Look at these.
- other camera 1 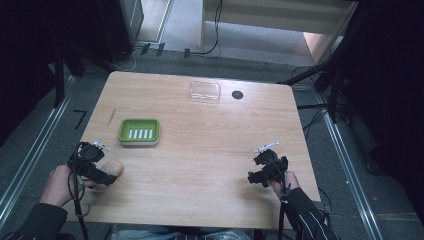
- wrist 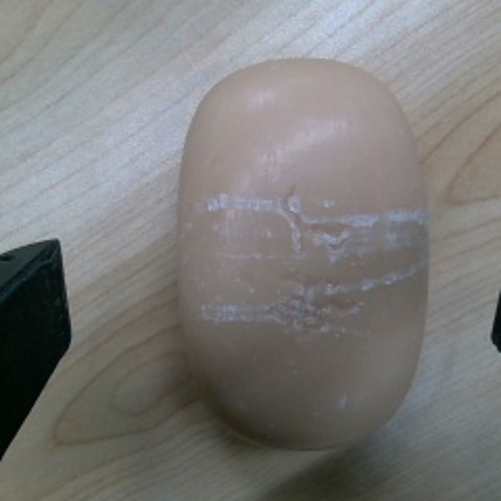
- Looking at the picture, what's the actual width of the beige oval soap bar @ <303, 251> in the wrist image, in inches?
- around 2.2 inches
